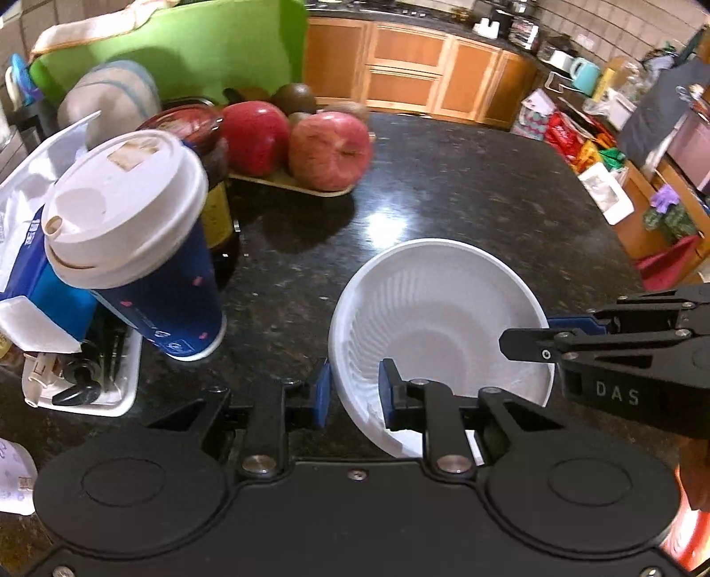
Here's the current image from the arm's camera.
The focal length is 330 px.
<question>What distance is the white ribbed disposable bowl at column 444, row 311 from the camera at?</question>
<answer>20.0 cm</answer>
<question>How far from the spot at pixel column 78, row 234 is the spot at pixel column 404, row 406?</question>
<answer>13.6 cm</answer>
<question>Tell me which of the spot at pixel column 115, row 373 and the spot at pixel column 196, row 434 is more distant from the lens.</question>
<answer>The spot at pixel column 115, row 373</answer>
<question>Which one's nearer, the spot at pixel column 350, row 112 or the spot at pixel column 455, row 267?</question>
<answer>The spot at pixel column 455, row 267</answer>
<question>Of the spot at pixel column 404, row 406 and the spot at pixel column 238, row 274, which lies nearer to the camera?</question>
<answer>The spot at pixel column 404, row 406</answer>
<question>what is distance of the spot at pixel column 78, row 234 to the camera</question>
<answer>9.2 cm</answer>
